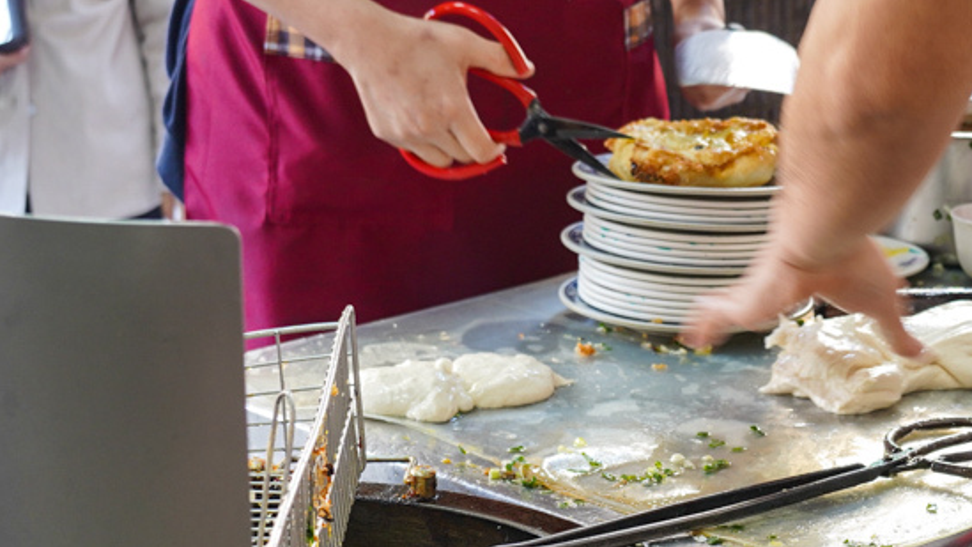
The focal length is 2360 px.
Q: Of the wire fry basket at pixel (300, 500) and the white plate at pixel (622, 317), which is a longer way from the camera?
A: The white plate is the more distant one.
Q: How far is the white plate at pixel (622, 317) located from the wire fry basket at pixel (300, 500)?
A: Estimated: 0.594 metres.
